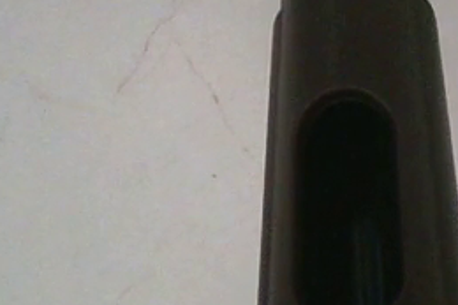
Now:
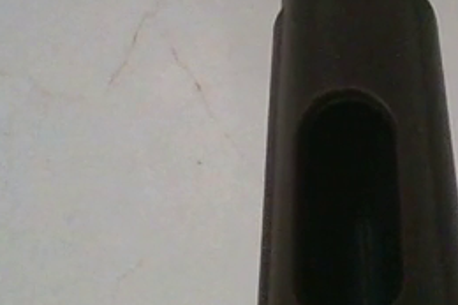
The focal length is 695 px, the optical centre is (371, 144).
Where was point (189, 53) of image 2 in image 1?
[206, 63]
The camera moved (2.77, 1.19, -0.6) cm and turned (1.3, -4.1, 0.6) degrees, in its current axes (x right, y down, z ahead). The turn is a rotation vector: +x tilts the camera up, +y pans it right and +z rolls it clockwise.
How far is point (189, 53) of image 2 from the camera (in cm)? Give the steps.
Same point in image 1: (206, 63)
Lens distortion: small
Corrected for the turn = (206, 63) rotated by (-1.3, 4.1, -0.6) degrees = (257, 81)
Disparity in x = 257 - 189 = 68 px
Pixels from centre = 257 - 371 = -114 px
Depth = (focal length * move right - pixels from centre * move ahead) / disparity = (695 * 2.77 - (-114) * (-0.6)) / 68 = (1925.15 - 68.4) / 68 = 1856.75 / 68 = 27.3 cm
